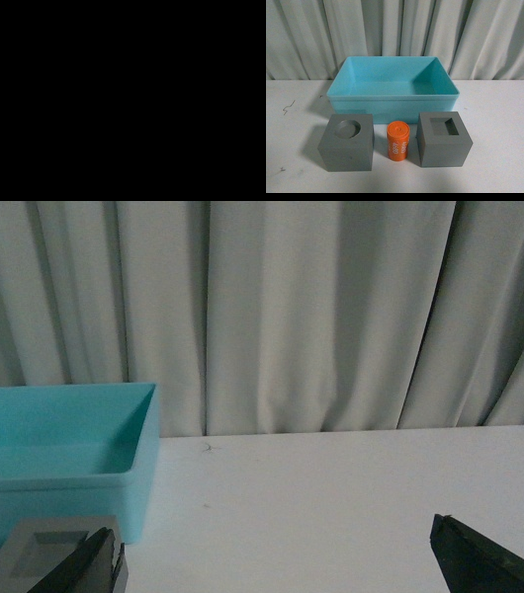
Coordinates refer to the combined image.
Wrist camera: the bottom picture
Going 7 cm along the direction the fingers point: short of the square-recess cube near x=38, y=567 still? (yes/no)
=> Yes.
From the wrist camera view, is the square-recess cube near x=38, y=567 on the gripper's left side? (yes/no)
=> Yes.
